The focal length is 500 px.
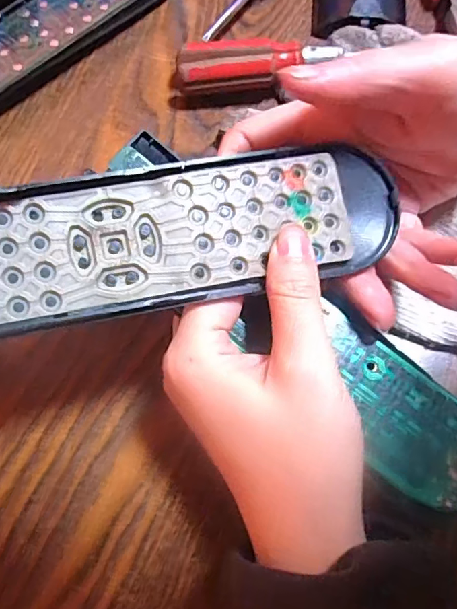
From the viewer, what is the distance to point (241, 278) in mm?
178

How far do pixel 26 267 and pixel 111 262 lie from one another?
0.028m

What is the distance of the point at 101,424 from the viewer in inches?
8.57

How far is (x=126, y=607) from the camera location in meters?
0.195

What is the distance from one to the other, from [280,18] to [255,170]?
16.2cm

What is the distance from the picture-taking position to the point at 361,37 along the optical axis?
0.919 ft

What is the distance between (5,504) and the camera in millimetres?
204

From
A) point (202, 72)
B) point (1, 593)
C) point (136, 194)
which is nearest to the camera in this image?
point (136, 194)

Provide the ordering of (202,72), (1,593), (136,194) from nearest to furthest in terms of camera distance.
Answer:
(136,194)
(1,593)
(202,72)

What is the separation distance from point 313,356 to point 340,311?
0.141 ft

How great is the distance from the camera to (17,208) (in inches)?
6.30

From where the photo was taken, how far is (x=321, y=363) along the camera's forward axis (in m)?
0.162

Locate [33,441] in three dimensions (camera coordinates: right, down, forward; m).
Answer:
(-0.089, 0.062, 0.212)

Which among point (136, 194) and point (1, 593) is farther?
point (1, 593)

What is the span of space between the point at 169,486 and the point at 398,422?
0.096 meters

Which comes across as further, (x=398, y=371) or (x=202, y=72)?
(x=202, y=72)

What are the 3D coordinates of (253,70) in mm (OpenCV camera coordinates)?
(10, -119, 261)

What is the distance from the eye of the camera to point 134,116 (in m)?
0.271

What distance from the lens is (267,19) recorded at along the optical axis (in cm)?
29.5

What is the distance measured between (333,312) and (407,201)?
64mm

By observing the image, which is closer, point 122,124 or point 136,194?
point 136,194

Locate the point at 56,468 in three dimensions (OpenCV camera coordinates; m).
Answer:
(-0.077, 0.073, 0.210)

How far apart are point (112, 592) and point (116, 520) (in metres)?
0.028
